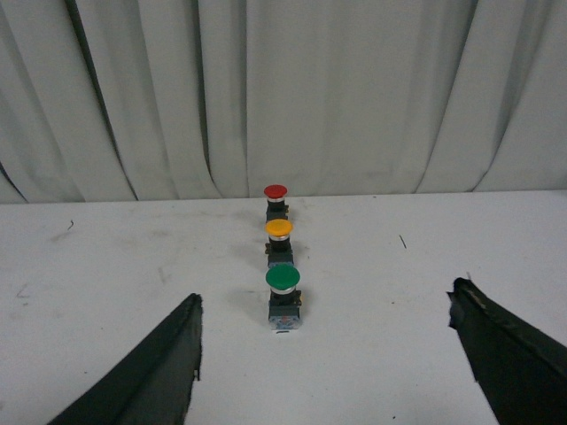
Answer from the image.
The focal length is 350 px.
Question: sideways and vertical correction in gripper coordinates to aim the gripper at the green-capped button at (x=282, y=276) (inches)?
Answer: left 0.4 in, down 7.2 in

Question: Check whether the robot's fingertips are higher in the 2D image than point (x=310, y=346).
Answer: yes

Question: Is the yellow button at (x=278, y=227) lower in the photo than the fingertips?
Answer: no

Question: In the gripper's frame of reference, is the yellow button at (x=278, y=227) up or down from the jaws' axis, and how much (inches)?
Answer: down 7.3 in

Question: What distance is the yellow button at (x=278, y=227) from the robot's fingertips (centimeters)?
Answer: 38.3 cm

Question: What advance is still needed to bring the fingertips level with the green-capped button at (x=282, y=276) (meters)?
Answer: 0.230 m

